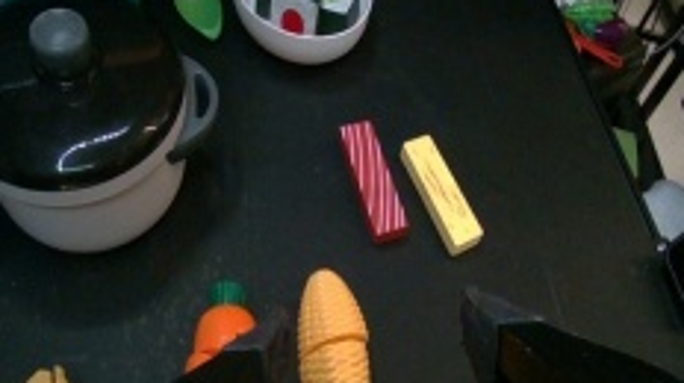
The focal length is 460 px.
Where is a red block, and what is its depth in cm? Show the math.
Pixel: (375, 178)
Endpoints: (354, 187), (390, 175)
Span in the image = sqrt((390 - 354)**2 + (187 - 175)**2) = 38 px
Physical span ~ 2.7 cm
Depth = focal length * physical span / span in the image = 460 * 2.7 / 38 = 32.7 cm
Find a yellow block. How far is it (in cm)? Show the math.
Pixel: (440, 192)
Endpoints: (422, 203), (459, 184)
Span in the image = sqrt((459 - 422)**2 + (203 - 184)**2) = 42 px
Physical span ~ 2.9 cm
Depth = focal length * physical span / span in the image = 460 * 2.9 / 42 = 31.8 cm
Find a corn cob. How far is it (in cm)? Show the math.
Pixel: (337, 355)
Endpoints: (298, 363), (369, 360)
Span in the image = sqrt((369 - 298)**2 + (363 - 360)**2) = 71 px
Physical span ~ 3.7 cm
Depth = focal length * physical span / span in the image = 460 * 3.7 / 71 = 24.0 cm
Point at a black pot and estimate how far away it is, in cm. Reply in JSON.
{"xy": [78, 119], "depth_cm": 22.4}
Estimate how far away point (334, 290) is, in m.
0.255
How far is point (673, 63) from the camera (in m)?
1.619
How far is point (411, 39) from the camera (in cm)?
41.4
